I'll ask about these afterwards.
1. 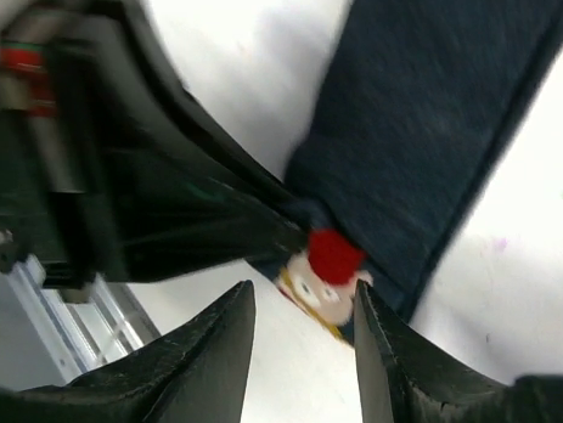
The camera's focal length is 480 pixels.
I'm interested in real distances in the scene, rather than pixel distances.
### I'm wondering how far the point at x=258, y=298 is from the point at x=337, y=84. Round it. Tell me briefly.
11 cm or so.

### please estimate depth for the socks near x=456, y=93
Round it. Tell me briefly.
About 18 cm.

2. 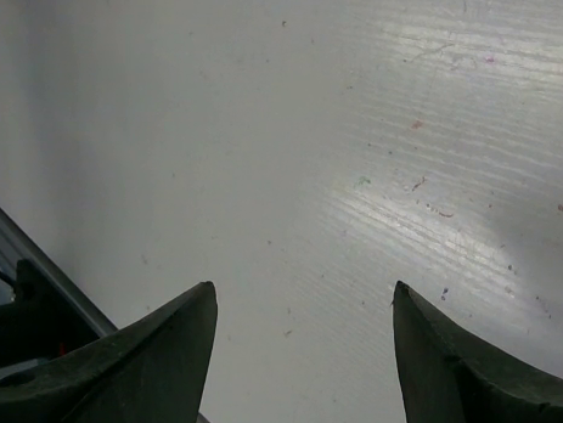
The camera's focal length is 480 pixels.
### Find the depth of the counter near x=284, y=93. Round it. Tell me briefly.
The camera is 28 cm from the counter near x=284, y=93.

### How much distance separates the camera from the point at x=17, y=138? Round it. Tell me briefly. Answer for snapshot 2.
The point at x=17, y=138 sits about 59 cm away.

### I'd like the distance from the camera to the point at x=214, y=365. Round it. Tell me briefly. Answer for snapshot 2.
Looks like 34 cm.

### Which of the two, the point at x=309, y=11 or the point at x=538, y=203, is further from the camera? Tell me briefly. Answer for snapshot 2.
My answer is the point at x=309, y=11.

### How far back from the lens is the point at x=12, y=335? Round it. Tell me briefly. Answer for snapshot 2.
Estimated at 48 cm.

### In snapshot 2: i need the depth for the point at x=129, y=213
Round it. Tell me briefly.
Somewhere near 41 cm.

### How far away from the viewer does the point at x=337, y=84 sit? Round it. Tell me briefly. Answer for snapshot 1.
21 cm, roughly.

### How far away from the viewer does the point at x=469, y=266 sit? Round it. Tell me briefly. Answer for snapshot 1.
The depth is 19 cm.

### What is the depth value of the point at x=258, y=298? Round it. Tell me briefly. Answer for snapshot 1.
The depth is 25 cm.

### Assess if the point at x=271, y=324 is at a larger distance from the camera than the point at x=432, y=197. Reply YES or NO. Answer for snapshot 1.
YES.

